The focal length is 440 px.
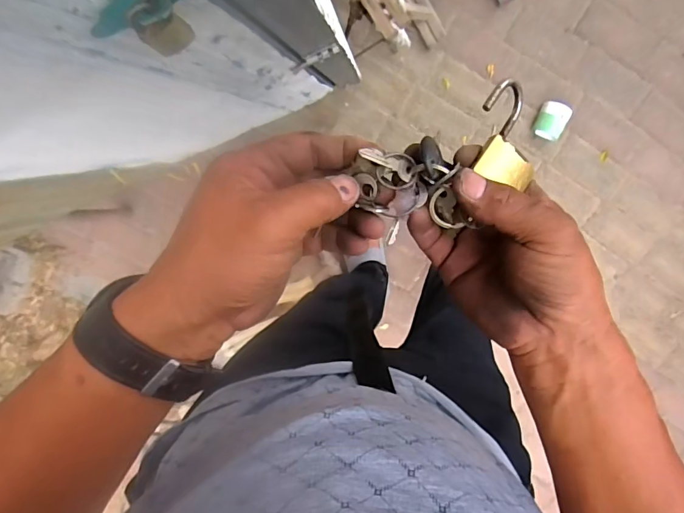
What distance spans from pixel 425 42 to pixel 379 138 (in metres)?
0.264

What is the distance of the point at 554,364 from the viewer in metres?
0.248

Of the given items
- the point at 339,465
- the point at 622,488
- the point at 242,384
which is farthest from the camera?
the point at 242,384

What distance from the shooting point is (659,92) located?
1.067 metres

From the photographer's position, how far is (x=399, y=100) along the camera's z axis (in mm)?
1171

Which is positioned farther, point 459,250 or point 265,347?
point 265,347

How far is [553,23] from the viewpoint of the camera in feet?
3.537

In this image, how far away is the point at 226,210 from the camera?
0.217 metres

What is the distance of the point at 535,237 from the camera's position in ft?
0.761

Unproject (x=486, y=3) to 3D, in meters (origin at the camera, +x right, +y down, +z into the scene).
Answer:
(0.356, -0.623, 1.054)

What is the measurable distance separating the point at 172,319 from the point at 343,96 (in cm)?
104.5

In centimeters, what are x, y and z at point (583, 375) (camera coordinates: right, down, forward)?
(14.0, 6.9, 24.4)

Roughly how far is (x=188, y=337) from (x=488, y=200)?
0.575 feet

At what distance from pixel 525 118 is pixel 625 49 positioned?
1.033 ft

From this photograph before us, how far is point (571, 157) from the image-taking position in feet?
3.646

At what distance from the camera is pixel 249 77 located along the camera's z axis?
501 millimetres

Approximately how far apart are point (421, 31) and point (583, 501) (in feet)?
3.562

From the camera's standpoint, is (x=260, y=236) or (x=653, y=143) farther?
(x=653, y=143)

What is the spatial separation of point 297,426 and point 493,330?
0.127 meters

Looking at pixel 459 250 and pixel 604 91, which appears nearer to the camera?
pixel 459 250

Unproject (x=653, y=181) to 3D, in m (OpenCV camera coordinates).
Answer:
(0.833, -0.201, 1.108)

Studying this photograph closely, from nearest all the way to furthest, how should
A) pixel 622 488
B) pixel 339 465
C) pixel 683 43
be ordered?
pixel 339 465 < pixel 622 488 < pixel 683 43

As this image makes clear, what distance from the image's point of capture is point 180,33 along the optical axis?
0.279m
